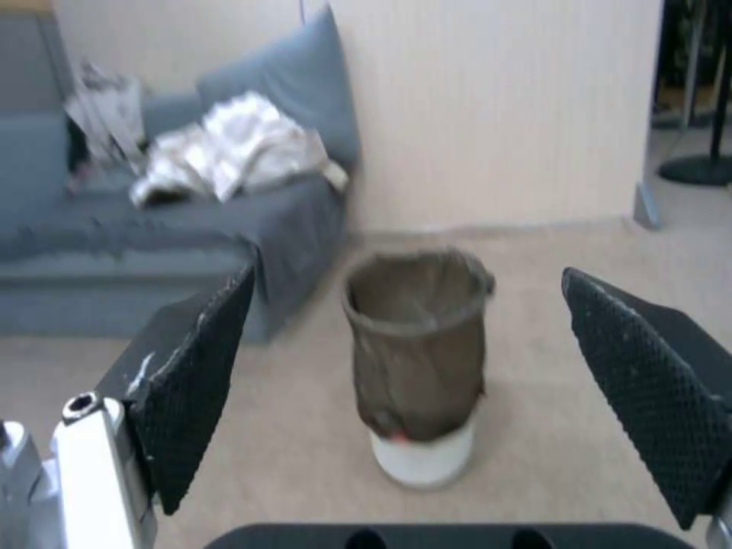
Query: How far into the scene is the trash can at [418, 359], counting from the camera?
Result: 53.5cm
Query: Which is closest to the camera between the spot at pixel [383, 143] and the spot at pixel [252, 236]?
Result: the spot at pixel [252, 236]
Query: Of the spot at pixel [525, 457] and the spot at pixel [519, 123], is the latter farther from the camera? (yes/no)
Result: yes
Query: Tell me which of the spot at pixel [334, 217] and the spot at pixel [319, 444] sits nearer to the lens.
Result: the spot at pixel [319, 444]
